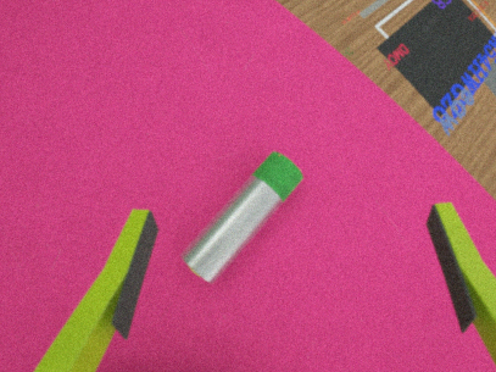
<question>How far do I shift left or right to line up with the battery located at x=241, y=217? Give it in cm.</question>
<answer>2 cm left</answer>
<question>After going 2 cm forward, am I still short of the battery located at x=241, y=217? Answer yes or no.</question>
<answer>yes</answer>
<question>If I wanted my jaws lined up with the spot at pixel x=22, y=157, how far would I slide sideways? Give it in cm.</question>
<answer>15 cm left</answer>
